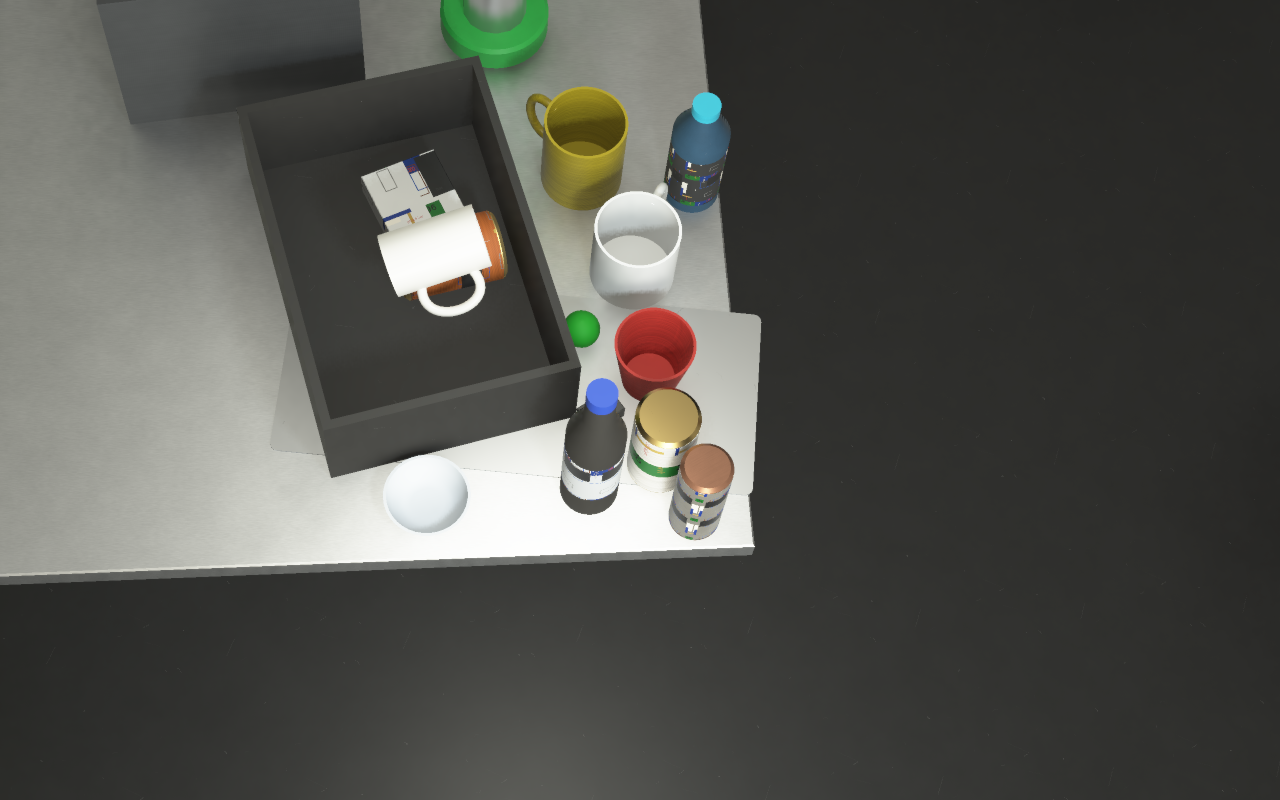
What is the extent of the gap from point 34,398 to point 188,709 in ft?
2.162

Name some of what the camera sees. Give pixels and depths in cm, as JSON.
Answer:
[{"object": "can", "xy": [662, 437], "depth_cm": 194.6}, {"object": "mug", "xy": [437, 257], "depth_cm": 199.6}]

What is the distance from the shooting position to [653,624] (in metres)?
2.665

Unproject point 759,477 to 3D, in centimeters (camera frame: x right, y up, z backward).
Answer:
(16.6, -10.7, -276.7)

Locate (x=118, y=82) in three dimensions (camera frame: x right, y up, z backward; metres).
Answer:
(-0.578, 0.352, -2.211)

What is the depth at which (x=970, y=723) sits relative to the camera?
264.1cm

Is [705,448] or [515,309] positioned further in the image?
[515,309]

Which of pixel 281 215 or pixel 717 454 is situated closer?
pixel 717 454

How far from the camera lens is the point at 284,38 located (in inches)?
82.84

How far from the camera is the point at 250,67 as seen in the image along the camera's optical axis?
2.139 m

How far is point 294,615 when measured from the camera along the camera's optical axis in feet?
8.633

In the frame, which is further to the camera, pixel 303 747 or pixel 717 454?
pixel 303 747

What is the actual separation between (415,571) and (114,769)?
0.459 m

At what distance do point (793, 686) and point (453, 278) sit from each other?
88.7 centimetres

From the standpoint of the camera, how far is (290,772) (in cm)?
254.4

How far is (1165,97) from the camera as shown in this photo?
121.59 inches

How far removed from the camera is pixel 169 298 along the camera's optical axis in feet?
6.906

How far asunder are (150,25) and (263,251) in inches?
10.35
